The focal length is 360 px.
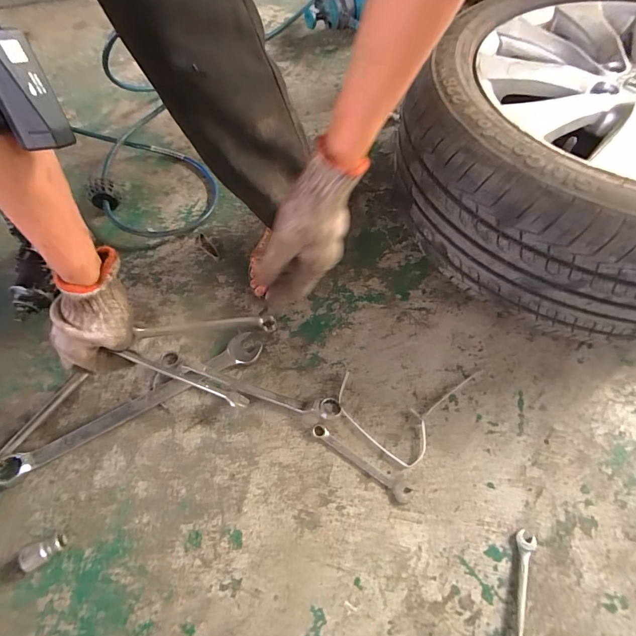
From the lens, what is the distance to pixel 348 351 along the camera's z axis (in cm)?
55.9

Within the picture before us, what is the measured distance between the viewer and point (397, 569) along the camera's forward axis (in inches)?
16.45

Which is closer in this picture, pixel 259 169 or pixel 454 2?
pixel 454 2

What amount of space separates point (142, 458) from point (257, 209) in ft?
1.265

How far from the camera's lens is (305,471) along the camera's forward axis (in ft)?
1.554

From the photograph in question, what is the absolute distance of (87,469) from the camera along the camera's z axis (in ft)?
1.592

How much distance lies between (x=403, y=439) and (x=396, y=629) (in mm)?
203

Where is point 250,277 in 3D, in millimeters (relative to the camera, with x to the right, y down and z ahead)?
(-114, -70, 610)

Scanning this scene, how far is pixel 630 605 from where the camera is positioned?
399 mm

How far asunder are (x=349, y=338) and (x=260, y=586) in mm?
338

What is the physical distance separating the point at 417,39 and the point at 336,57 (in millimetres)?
857

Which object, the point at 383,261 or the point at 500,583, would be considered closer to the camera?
the point at 500,583

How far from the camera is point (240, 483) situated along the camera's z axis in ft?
1.535

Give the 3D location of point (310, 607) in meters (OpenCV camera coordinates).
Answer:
(-0.008, 0.324, 0.401)

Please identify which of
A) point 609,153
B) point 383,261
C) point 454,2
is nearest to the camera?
point 454,2

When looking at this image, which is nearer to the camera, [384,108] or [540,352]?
[384,108]

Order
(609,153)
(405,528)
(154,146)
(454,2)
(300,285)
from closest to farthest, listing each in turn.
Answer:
(454,2), (300,285), (405,528), (609,153), (154,146)

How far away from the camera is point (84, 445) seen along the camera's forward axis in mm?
501

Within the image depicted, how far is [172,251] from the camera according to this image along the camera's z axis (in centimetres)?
67.2

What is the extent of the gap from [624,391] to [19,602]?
0.820 m

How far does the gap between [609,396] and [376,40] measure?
1.803ft

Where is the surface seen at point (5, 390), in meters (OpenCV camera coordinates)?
(-0.482, 0.111, 0.552)

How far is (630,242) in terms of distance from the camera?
0.373m
